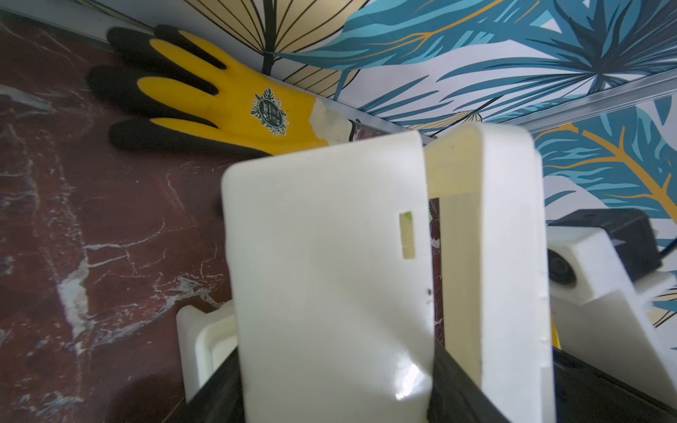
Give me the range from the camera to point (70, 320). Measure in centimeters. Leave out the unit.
15
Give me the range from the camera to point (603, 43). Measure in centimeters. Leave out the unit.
31
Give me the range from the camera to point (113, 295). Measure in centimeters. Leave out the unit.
16
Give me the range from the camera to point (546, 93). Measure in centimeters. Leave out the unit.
43
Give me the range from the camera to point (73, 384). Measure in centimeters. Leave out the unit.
14
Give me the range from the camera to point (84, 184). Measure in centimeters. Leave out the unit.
16
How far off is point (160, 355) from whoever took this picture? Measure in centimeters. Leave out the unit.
17
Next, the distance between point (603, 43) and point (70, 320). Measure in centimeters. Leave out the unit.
61
